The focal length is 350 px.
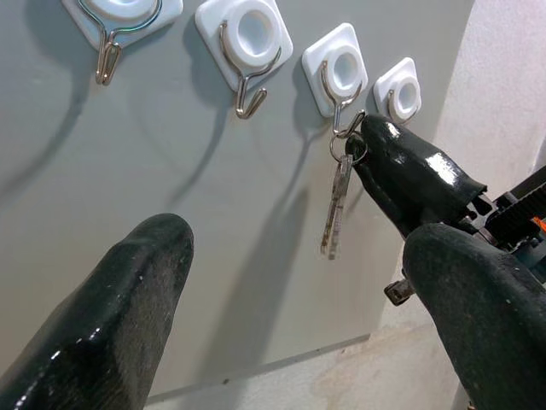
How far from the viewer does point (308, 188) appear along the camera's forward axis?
0.223 metres

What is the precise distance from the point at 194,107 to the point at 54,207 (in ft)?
0.245

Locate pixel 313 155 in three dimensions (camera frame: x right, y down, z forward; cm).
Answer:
(2.1, -3.1, 21.8)

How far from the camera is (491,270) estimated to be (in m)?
0.069

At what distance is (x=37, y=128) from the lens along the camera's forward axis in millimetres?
134

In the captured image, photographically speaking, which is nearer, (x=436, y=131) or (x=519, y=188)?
(x=519, y=188)

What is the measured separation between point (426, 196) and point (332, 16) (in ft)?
0.371

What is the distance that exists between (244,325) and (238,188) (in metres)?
0.093

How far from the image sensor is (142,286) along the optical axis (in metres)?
0.066

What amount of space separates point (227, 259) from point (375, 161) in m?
0.099

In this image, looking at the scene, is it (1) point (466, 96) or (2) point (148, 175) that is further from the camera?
(1) point (466, 96)

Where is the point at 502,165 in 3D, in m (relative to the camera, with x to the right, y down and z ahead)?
(0.254, -0.045, 0.397)

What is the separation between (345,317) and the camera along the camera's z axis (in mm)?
291

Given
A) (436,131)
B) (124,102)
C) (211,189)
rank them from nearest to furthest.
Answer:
(124,102) → (211,189) → (436,131)

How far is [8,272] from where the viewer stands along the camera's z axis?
0.142m

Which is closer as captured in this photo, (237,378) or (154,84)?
(154,84)

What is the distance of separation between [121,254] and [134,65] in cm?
10.5

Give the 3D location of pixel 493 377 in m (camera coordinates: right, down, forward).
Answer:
(0.041, 0.033, 0.067)

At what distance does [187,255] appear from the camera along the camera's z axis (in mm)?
96

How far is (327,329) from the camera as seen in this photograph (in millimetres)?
281

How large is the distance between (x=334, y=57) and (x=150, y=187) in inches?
4.89

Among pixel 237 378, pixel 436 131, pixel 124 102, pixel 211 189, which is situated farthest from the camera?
pixel 436 131

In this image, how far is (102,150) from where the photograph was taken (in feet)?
0.490
